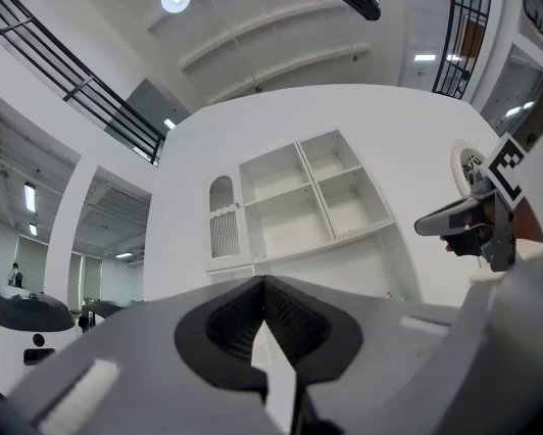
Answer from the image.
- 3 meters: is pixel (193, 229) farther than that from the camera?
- no
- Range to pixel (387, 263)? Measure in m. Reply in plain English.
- I'd say 0.75 meters.
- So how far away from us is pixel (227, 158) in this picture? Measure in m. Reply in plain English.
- Its depth is about 1.39 meters.
